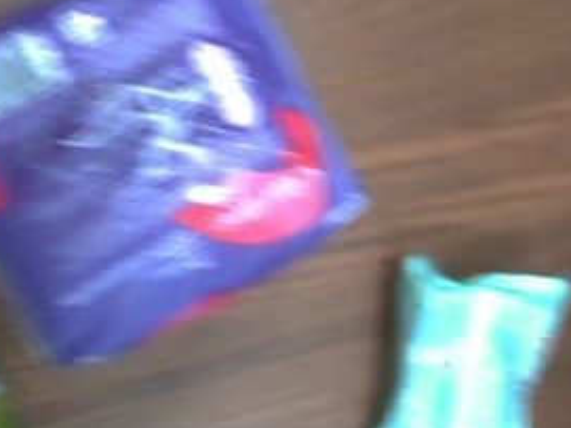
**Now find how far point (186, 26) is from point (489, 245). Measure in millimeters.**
Looks like 183mm.

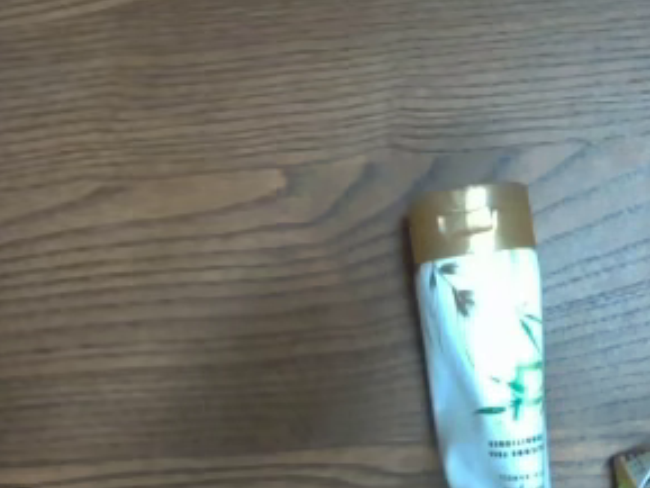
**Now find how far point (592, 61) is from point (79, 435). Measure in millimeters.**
Looks like 277mm.

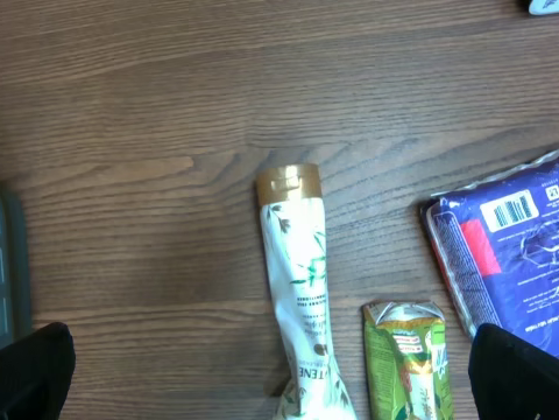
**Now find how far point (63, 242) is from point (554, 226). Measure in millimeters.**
Looks like 371mm.

